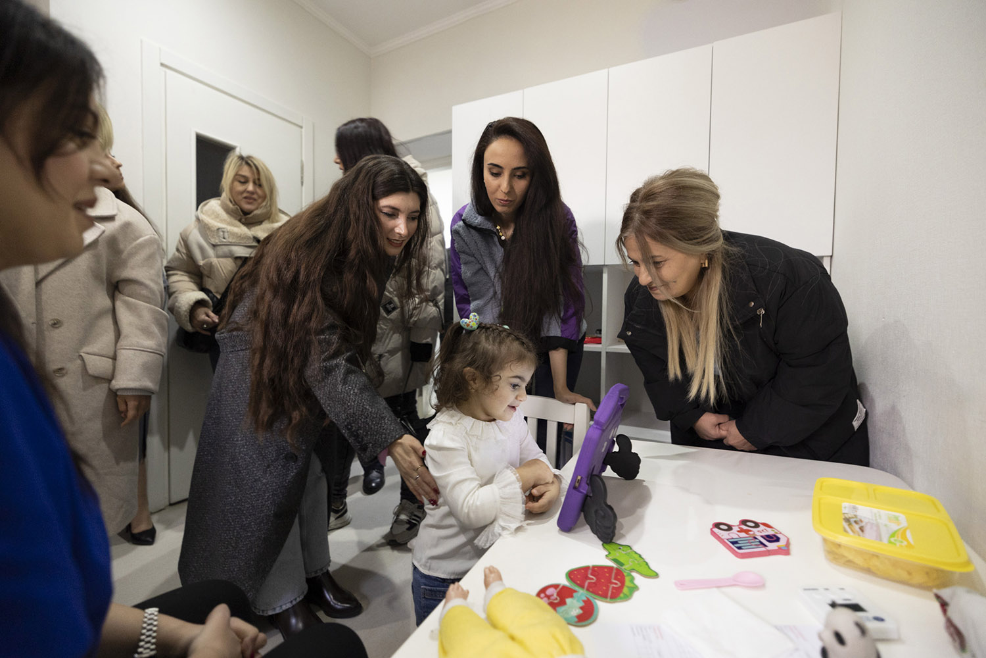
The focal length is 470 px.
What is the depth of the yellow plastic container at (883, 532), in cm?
68.8
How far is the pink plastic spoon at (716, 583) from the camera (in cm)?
64.6
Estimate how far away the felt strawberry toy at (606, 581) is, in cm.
64.6
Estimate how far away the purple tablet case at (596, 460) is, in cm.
79.0
